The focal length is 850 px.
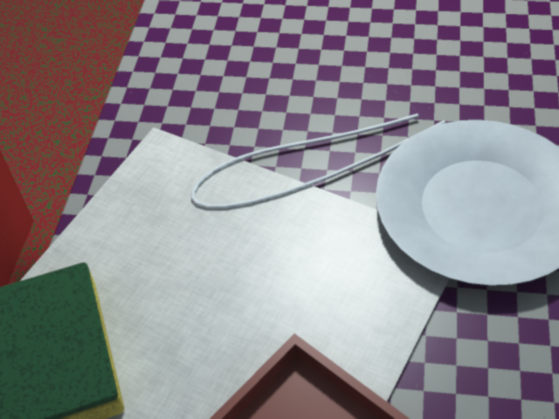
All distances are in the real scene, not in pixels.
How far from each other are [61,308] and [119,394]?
0.077 metres

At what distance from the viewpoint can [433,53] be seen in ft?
2.516

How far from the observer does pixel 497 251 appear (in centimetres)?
61.5

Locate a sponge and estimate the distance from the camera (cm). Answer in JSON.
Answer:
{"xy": [51, 348], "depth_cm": 56.5}

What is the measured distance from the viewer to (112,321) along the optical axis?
60.6 centimetres

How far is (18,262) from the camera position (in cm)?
141.4

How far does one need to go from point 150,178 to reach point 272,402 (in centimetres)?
22.7

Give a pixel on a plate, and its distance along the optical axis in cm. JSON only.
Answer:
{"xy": [485, 202], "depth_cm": 64.5}

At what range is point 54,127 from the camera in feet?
5.282

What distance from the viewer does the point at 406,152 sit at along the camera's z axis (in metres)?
0.671

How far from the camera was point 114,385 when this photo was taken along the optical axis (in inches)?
21.47

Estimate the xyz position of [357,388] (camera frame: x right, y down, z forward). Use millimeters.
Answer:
(50, 114, 540)

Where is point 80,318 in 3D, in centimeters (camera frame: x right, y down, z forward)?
(-13.4, 7.4, 57.9)

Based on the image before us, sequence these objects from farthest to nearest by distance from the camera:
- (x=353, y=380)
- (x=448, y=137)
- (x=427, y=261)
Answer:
(x=448, y=137) > (x=427, y=261) > (x=353, y=380)

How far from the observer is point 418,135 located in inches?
26.77

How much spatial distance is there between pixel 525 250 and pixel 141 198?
0.297 metres

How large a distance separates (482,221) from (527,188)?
0.164ft

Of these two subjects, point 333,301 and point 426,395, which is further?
point 333,301

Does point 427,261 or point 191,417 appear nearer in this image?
point 191,417
